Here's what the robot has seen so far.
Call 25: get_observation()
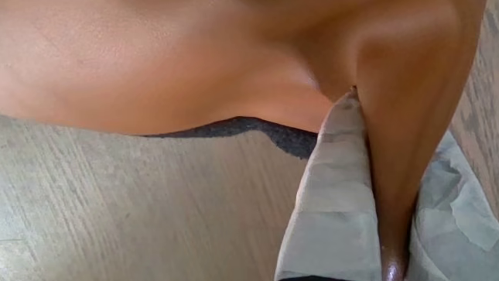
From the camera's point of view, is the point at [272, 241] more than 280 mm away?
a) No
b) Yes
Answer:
b
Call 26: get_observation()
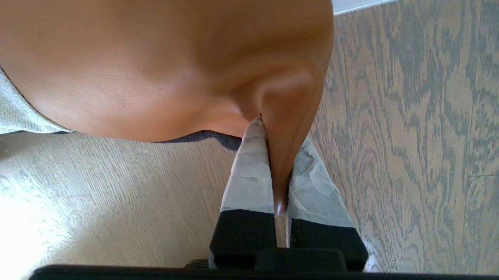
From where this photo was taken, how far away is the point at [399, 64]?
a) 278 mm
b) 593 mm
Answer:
a
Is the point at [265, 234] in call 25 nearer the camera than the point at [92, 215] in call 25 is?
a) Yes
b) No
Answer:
a
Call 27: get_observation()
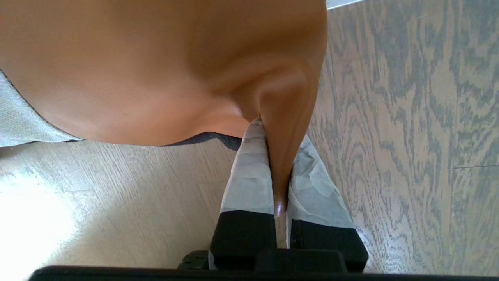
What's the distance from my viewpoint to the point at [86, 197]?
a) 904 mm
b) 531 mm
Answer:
b
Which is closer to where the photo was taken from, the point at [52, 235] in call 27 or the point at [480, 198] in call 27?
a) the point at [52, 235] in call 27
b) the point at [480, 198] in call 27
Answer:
b
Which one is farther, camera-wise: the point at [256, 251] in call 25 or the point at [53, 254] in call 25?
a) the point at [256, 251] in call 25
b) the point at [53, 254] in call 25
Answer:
b
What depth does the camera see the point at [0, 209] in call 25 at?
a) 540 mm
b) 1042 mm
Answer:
a
